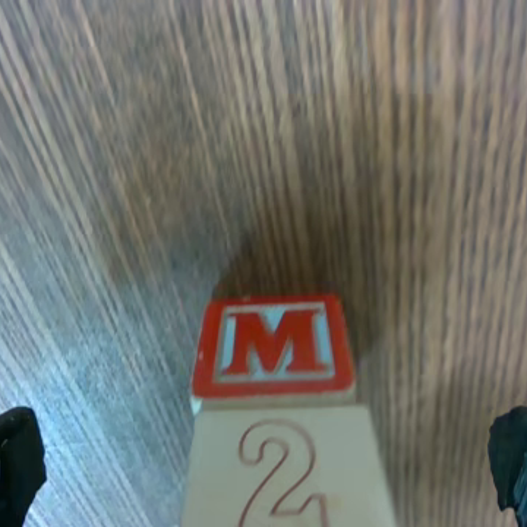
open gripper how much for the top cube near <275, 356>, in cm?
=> Roughly 2.9 cm
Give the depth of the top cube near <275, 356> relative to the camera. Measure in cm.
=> Roughly 9.2 cm
